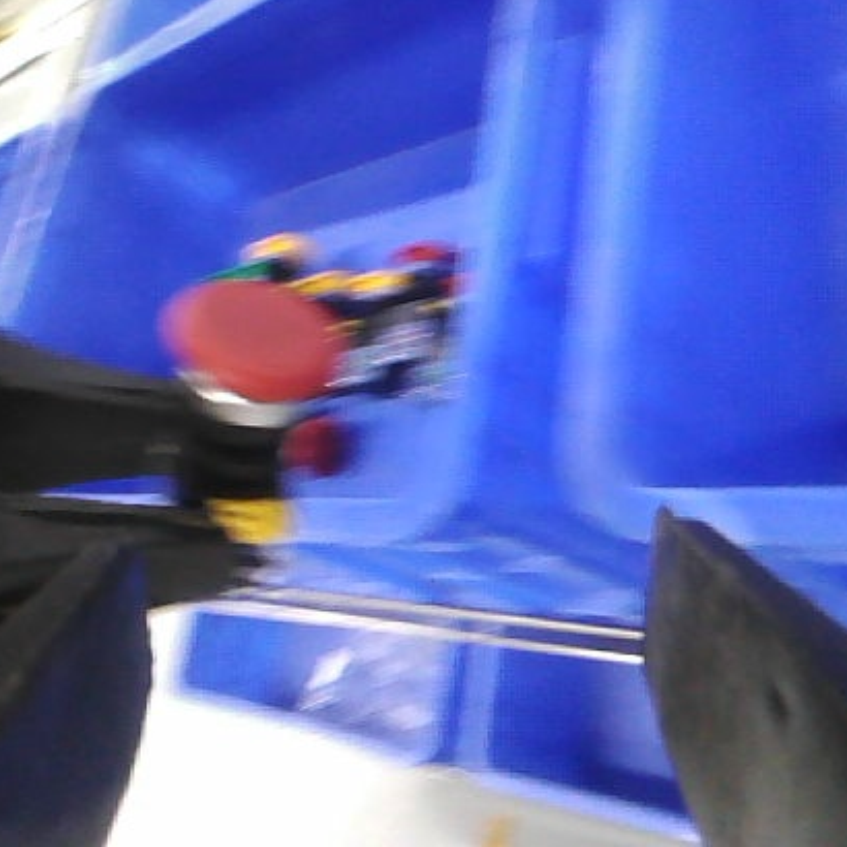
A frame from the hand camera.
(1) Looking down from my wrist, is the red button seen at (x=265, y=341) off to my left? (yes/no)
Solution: yes
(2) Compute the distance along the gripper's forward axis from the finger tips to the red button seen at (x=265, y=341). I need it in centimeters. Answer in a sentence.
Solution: The gripper's remaining advance to be level with the red button seen at (x=265, y=341) is 10.4 centimetres.
